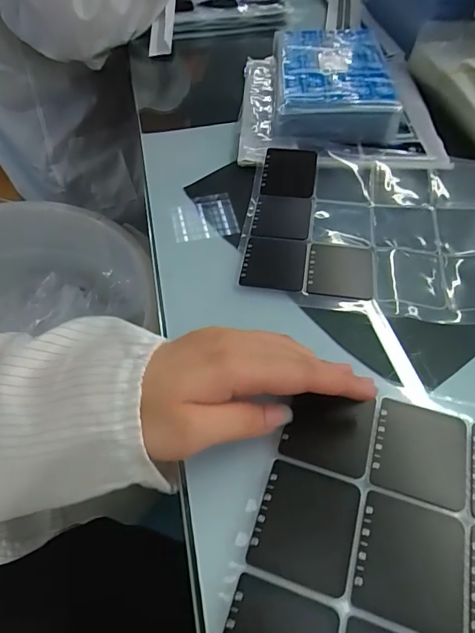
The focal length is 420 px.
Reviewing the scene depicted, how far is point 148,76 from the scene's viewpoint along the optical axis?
0.671 metres

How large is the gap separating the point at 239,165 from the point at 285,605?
14.47 inches

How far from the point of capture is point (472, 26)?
508 mm

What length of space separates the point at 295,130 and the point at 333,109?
0.131 feet

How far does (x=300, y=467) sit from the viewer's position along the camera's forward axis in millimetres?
239

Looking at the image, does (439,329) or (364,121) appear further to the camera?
(364,121)

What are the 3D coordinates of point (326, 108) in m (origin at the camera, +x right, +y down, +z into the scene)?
(0.086, -0.201, 0.408)

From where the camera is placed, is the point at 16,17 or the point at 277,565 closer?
the point at 277,565

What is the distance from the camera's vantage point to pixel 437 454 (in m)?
0.242

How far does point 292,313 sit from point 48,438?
7.08 inches

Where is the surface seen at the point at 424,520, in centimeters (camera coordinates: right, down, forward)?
(9.8, 10.7, 22.1)

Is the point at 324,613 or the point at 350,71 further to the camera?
the point at 350,71

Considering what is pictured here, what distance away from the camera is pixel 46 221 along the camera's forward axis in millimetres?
729

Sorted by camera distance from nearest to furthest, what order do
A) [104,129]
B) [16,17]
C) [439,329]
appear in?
[439,329], [16,17], [104,129]

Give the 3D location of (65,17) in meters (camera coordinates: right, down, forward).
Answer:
(-0.232, -0.403, 0.569)

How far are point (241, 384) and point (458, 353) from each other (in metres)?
0.167

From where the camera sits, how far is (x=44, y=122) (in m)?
0.764

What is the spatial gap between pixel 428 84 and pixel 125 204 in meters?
0.594

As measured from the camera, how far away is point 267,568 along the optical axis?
0.210 metres

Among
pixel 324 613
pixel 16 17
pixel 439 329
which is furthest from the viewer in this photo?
pixel 16 17

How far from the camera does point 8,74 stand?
27.29 inches

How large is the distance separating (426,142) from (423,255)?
0.169 m

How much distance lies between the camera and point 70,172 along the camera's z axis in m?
0.823
